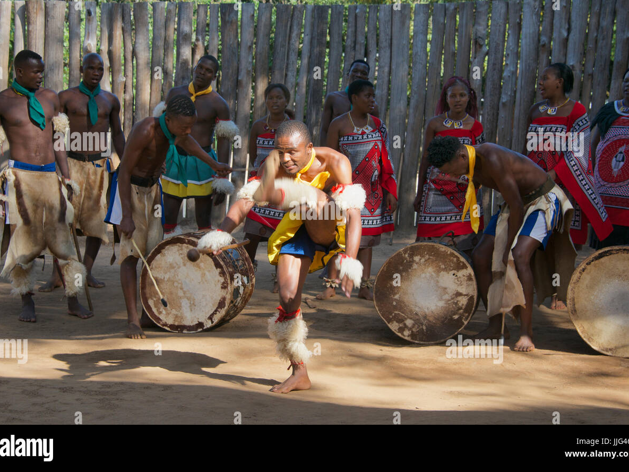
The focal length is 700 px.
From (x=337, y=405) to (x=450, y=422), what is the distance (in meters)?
0.67

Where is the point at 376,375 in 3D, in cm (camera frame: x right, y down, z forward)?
(40, 92, 461)

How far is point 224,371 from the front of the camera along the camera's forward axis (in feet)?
15.2

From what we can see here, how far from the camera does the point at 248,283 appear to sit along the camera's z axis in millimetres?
5764

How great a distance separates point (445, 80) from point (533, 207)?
4.37 meters

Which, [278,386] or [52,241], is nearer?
[278,386]

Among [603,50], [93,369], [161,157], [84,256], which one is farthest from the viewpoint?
[603,50]

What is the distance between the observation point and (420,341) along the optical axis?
544 centimetres

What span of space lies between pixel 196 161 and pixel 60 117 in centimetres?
127

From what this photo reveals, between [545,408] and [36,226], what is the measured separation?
438 cm

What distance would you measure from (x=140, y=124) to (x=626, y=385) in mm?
3923

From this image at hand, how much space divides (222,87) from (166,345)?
17.1 ft

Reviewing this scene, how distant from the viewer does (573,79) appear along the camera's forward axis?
5.96 metres

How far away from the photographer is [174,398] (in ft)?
12.6

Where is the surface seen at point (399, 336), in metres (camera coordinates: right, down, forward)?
(0.66, 0.78, 5.49)

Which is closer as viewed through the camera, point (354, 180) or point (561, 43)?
point (354, 180)

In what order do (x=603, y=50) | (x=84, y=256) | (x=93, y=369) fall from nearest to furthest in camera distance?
1. (x=93, y=369)
2. (x=84, y=256)
3. (x=603, y=50)

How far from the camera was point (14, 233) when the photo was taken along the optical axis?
598 centimetres

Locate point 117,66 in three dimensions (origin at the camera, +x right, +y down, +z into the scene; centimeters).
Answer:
(-271, -233, 965)

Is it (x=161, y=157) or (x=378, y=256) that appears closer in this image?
(x=161, y=157)

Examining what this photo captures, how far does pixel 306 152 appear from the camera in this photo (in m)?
4.21

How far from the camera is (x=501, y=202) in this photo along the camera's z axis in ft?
28.6

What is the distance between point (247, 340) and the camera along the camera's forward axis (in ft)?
17.6
